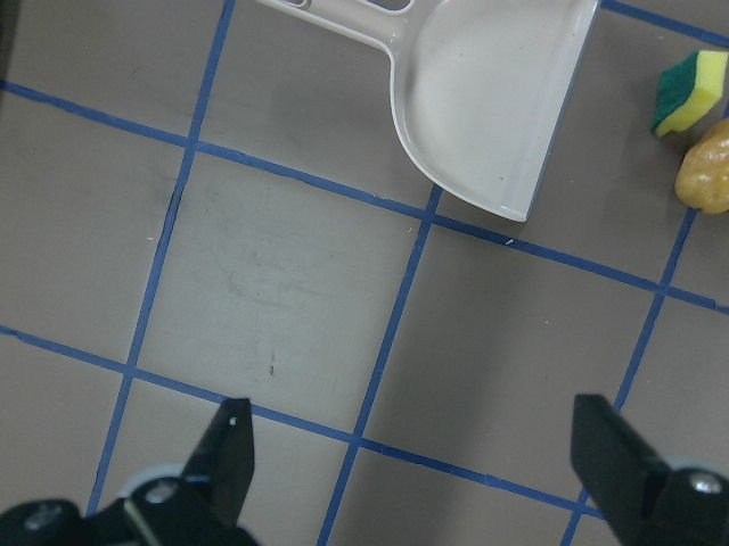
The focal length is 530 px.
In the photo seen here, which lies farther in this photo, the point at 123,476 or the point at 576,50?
the point at 123,476

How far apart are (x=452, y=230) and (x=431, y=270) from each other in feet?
0.144

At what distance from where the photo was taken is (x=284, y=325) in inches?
20.76

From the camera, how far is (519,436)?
1.756 ft

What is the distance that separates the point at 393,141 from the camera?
507 mm

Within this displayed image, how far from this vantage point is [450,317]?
1.718ft

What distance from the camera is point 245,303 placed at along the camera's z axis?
1.724 feet

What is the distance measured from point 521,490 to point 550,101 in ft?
1.264

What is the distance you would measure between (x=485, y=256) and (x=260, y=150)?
24.0 cm

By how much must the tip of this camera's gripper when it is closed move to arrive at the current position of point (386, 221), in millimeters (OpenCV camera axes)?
(1, -88, 356)

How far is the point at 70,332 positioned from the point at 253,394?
193 millimetres

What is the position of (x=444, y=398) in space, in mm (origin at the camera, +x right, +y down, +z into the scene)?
(71, 127, 532)

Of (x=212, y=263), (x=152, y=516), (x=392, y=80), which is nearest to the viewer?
(x=152, y=516)

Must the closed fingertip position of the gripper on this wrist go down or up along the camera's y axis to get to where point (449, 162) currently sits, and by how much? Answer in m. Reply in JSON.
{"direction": "up", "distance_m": 0.142}

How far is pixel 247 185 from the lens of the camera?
0.513 m

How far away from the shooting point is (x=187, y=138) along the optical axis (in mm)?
510

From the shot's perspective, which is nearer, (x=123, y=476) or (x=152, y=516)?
(x=152, y=516)

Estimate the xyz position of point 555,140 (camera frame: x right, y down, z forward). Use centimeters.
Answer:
(17.2, -12.5, 50.5)

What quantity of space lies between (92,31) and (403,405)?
0.468m

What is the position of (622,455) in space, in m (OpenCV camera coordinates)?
(0.053, 0.039, 0.112)

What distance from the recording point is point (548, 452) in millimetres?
537

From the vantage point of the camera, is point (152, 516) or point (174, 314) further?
point (174, 314)

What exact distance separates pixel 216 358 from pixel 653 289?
0.434 m

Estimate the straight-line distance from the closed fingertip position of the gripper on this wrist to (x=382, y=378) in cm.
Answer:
37.8

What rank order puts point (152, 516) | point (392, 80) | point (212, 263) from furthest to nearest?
point (212, 263) > point (392, 80) > point (152, 516)

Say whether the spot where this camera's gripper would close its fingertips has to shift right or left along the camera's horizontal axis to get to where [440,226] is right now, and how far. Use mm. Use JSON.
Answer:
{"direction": "right", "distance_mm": 53}

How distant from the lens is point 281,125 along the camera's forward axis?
0.507 metres
